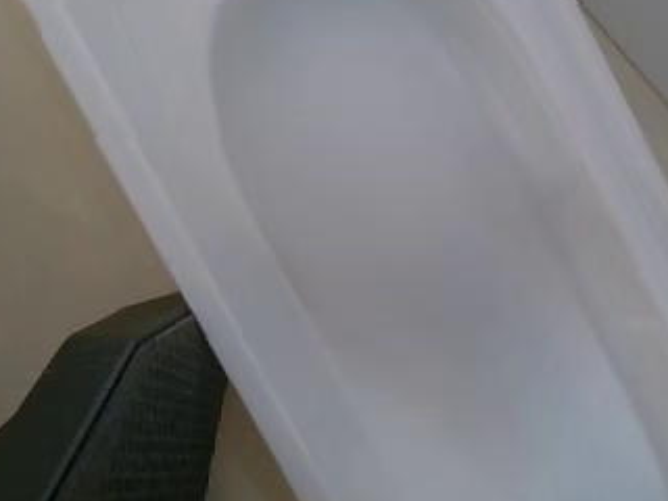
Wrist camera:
The distance between the lens and point <618, 109> is 5.5 inches.
The distance from the camera to point <59, 408> comes out to 2.8 inches.
The z-distance from the camera to point <51, 19> is 3.8 inches.
A straight line from point <51, 19> to point <437, 128> would be 2.3 inches long.
Looking at point <437, 128> and point <249, 358>, the one further back is point <437, 128>.
From the viewpoint of this photo, point <568, 53> is 5.3 inches away.
The scene depth at point <495, 195> is 5.1 inches.
